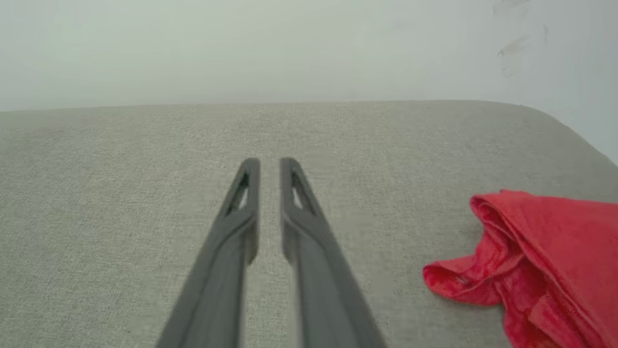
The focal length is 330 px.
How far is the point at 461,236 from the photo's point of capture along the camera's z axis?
0.903 ft

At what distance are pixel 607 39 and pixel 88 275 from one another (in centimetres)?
83.8

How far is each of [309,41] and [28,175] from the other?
48.1cm

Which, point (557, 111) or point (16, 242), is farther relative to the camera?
point (557, 111)

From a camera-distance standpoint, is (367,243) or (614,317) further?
(367,243)

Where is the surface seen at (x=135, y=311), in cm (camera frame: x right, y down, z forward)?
(-11.9, 9.5, 21.4)

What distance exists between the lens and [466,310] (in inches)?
9.07

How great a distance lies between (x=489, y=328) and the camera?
223 mm

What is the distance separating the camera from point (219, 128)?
1.327 feet

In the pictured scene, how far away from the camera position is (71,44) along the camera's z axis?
1.886ft

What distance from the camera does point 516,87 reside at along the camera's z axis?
64.3cm

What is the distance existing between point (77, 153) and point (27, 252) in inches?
6.01

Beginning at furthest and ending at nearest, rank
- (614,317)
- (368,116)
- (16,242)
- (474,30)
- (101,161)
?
1. (474,30)
2. (368,116)
3. (101,161)
4. (16,242)
5. (614,317)

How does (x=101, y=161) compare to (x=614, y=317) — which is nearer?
(x=614, y=317)

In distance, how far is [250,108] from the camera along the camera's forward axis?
18.05 inches

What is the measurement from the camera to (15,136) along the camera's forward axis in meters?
0.396

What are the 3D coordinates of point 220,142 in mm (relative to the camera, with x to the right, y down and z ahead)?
(-106, -38, 375)

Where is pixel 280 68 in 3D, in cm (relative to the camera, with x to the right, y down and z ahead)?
(-5.6, -20.6, 61.5)

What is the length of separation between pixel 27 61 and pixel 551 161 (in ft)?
3.000

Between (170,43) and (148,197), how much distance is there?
41.4cm

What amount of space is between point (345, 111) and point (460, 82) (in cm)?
31.5

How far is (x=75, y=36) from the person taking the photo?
0.566m

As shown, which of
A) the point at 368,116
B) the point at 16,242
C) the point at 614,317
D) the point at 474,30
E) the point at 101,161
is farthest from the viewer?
the point at 474,30
